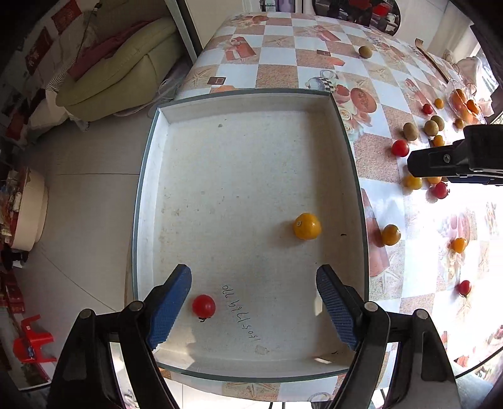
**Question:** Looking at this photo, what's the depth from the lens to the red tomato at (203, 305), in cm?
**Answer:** ~15.3 cm

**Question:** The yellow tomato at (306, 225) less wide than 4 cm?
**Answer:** Yes

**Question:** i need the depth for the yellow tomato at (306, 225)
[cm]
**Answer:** ~15.9 cm

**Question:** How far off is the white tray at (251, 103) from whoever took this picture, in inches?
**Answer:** ~8.0 in

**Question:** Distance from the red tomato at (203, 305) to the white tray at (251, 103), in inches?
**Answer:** ~8.7 in

